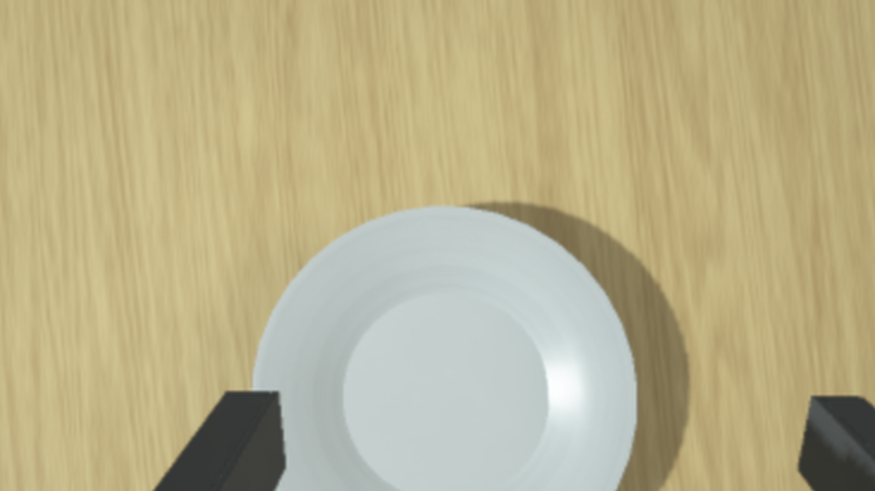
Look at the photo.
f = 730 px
(1) The gripper needs to line up with the plate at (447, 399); what side-to-side move does that take?
Solution: left 2.6 cm
(2) Along the gripper frame's vertical axis, how far is the point at (816, 206) from where the gripper points?
Solution: up 0.4 cm
(3) Based on the wrist camera, what up or down move of the end effector aligns it with the point at (39, 101)?
Solution: up 4.3 cm
(4) is the point at (39, 101) left of the jaws
(yes/no)
Solution: yes
(5) Could you work out how far sideways the hand has to go to line up with the point at (816, 206)?
Solution: right 12.8 cm
